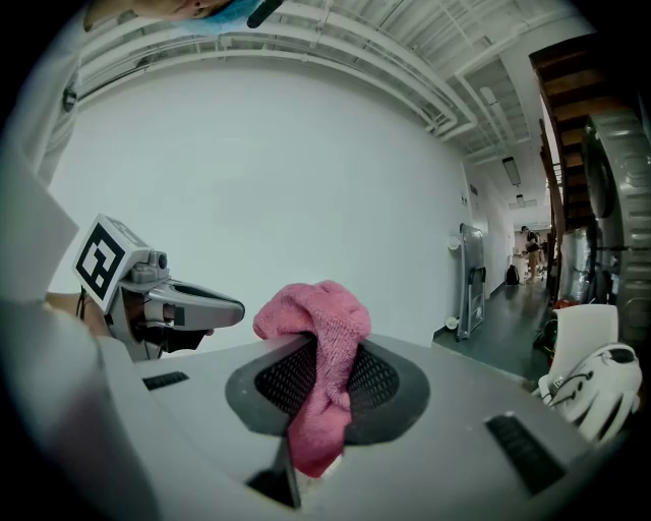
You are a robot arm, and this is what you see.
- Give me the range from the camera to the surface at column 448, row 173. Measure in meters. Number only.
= 1.382
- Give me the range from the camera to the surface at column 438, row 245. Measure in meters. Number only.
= 1.234
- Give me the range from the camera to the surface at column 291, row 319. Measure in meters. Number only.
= 0.103
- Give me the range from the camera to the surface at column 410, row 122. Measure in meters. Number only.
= 1.168
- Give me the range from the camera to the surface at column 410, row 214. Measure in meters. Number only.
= 1.076
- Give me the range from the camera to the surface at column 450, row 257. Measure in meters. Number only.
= 1.321
